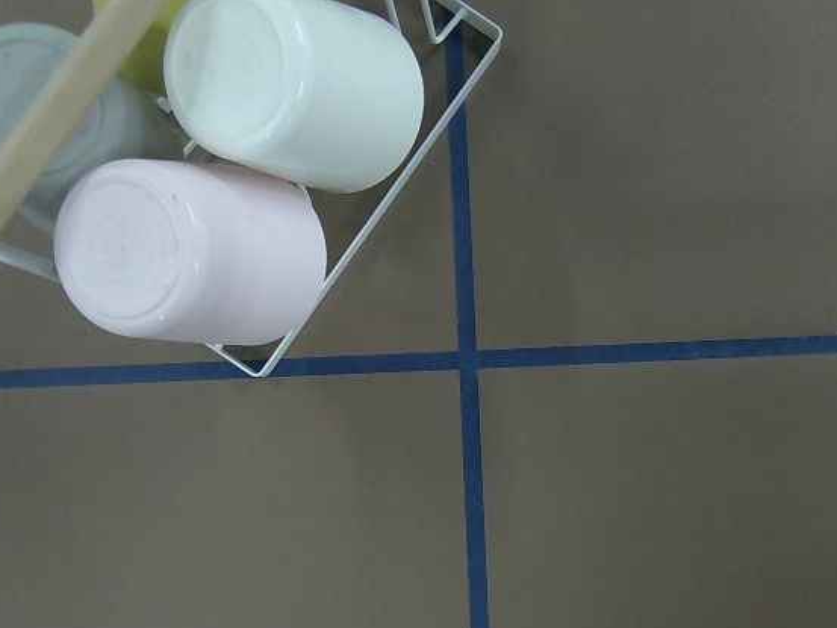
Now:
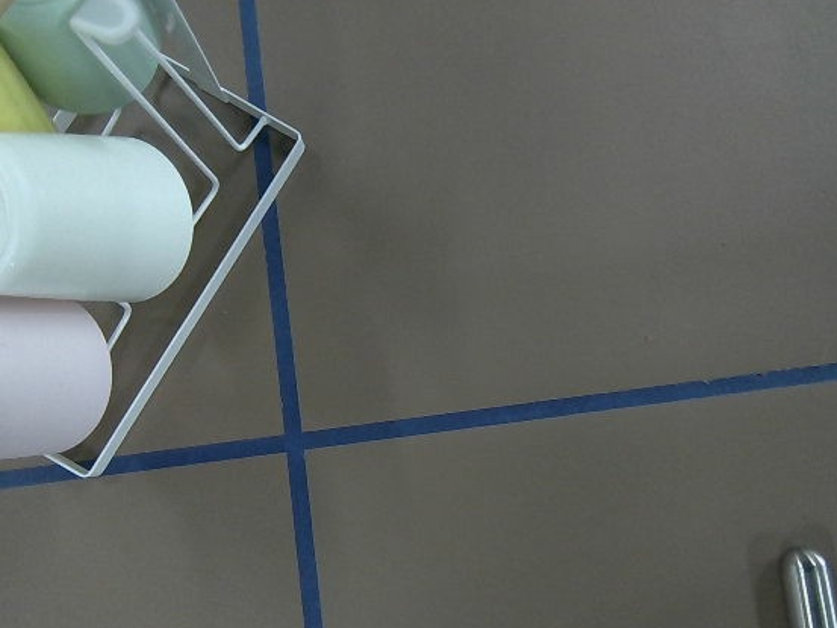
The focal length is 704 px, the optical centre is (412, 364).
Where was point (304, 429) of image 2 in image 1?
[480, 347]
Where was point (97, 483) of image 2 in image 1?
[263, 384]
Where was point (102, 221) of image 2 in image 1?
[358, 93]
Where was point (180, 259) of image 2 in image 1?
[406, 149]
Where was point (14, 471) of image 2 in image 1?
[178, 364]
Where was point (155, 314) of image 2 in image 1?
[328, 213]
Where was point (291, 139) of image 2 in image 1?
[486, 38]
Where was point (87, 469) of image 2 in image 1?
[256, 369]
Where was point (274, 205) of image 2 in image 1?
[463, 107]
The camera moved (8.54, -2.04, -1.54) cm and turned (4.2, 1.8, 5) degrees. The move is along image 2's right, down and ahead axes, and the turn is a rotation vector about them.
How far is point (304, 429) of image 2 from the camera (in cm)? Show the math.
Match in image 1: (480, 347)
Lens distortion: small
With the camera's turn undone = (480, 347) rotated by (-4.2, -1.8, -5) degrees = (458, 394)
Shift in x = 458 - 304 = 154 px
Pixels from centre = 458 - 412 = 46 px
Depth = (focal length * move right - pixels from centre * move ahead) / shift = (704 * 8.54 - 46 * (-1.54)) / 154 = (6012.16 - (-70.84)) / 154 = 6083 / 154 = 39.5 cm
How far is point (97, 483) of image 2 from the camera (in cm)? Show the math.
Match in image 1: (263, 384)
Lens distortion: small
With the camera's turn undone = (263, 384) rotated by (-4.2, -1.8, -5) degrees = (243, 450)
Shift in x = 243 - 97 = 146 px
Pixels from centre = 243 - 412 = -169 px
Depth = (focal length * move right - pixels from centre * move ahead) / shift = (704 * 8.54 - (-169) * (-1.54)) / 146 = (6012.16 - 260.26) / 146 = 5751.9 / 146 = 39.4 cm
